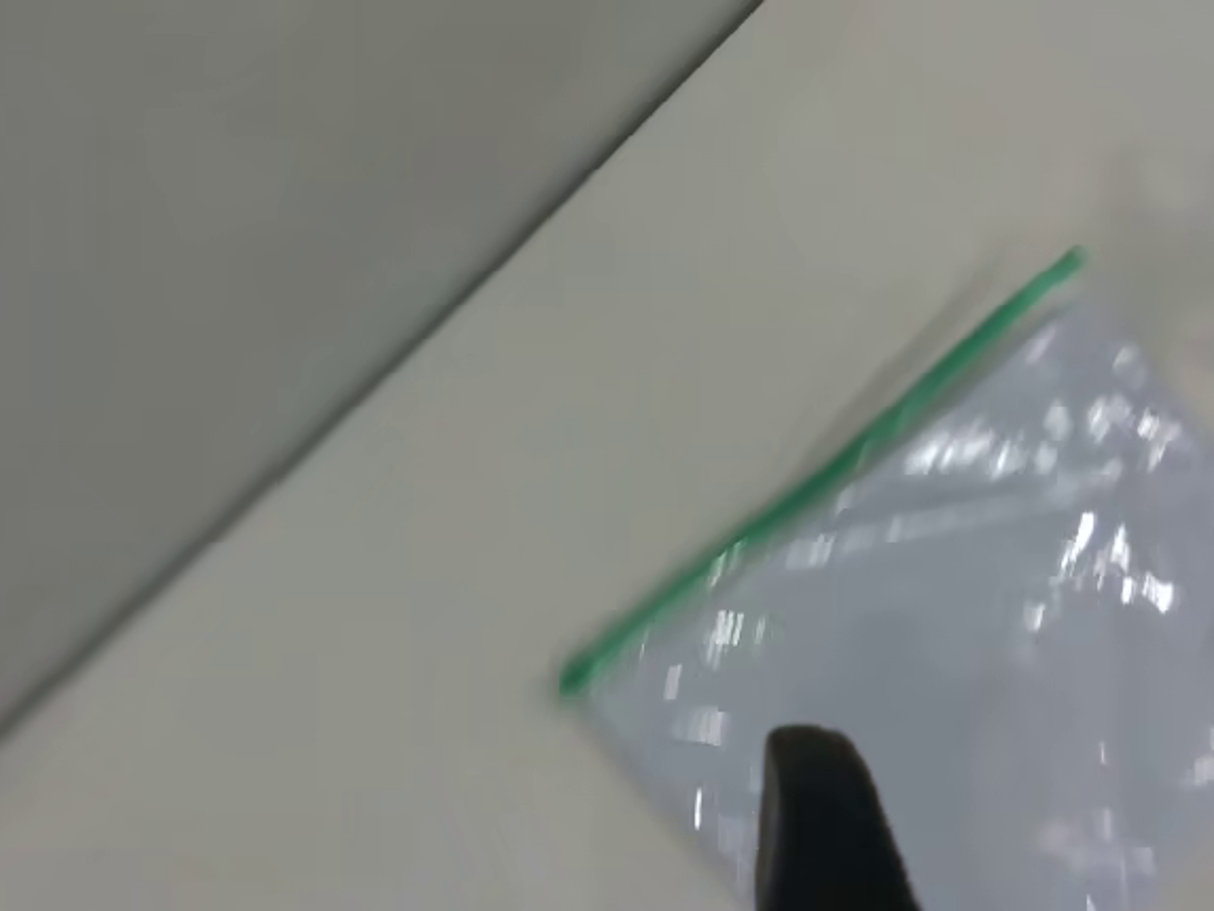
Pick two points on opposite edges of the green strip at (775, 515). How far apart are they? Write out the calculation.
Real span ≈ 32.0 cm
Edges: (560, 693), (1083, 262)
Span in pixels = √((1083 - 560)² + (693 - 262)²) = 678 px
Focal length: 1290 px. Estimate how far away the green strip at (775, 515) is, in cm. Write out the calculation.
Distance from the camera = focal length × real span / span in pixels = 1290 × 32.0 / 678 = 60.9 cm
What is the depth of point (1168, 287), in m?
0.623
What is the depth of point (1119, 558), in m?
0.572
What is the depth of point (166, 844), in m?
0.559
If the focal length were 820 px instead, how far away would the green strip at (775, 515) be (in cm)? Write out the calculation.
Distance from the camera = focal length × real span / span in pixels = 820 × 32.0 / 678 = 38.7 cm
